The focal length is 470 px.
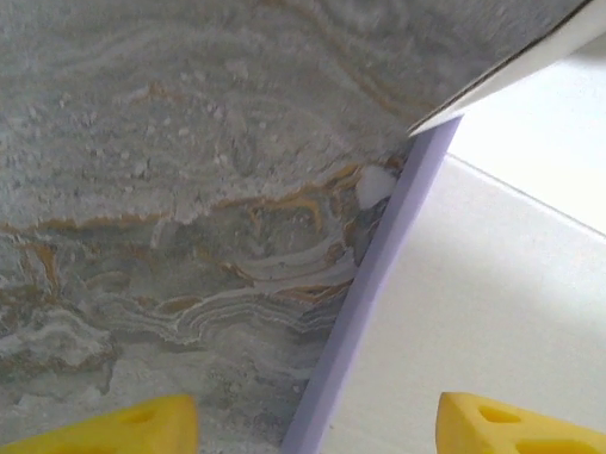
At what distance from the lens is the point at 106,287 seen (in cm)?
18.0

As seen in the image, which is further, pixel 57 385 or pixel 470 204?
pixel 470 204

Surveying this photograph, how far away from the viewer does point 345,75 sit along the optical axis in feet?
0.662

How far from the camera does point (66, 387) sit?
0.174m

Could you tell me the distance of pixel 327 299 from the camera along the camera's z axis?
190 millimetres

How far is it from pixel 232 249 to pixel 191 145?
4.5 cm

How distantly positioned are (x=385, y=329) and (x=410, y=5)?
0.142 m

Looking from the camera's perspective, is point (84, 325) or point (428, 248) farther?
point (428, 248)

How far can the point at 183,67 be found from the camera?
0.193m

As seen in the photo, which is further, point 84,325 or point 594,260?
point 594,260

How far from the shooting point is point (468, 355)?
0.196 metres

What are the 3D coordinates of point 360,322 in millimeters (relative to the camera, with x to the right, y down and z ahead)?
(24, 39, 191)

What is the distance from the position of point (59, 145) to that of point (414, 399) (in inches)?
6.89

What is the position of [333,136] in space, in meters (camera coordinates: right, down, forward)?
(0.013, -0.038, 0.198)

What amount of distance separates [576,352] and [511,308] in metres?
0.037

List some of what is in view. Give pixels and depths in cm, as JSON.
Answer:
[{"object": "lavender wall", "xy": [363, 316], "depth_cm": 19.1}]

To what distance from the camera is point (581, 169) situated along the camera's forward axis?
0.694 feet

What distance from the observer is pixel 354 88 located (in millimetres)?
202
